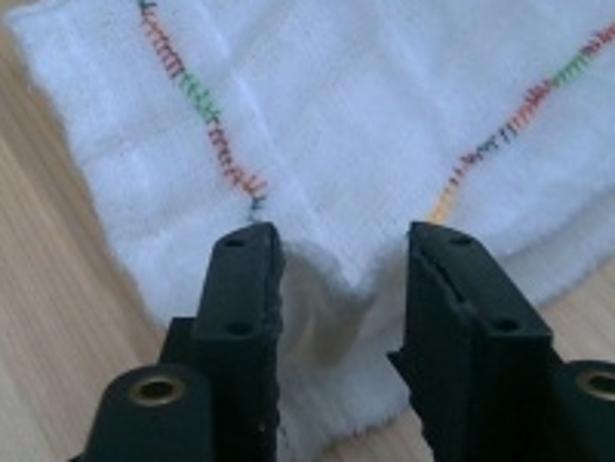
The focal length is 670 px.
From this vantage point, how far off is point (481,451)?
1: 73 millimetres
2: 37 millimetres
1
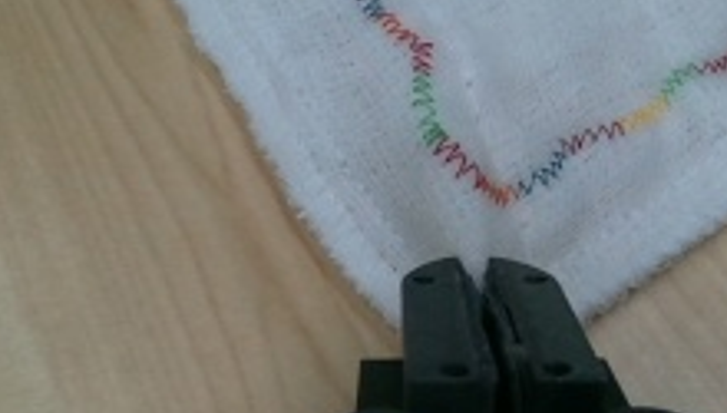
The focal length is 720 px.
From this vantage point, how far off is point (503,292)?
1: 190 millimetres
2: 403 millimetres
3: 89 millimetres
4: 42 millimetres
3
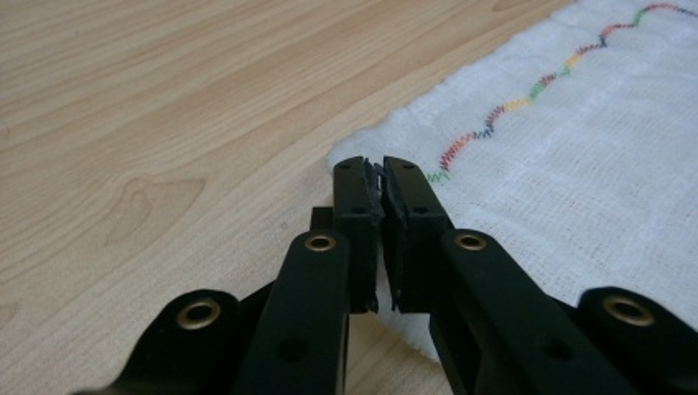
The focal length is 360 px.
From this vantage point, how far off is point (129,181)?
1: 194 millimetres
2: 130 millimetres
2
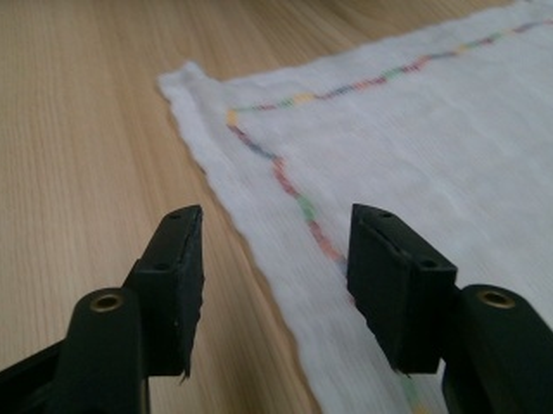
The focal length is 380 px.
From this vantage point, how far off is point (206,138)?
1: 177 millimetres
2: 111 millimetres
1
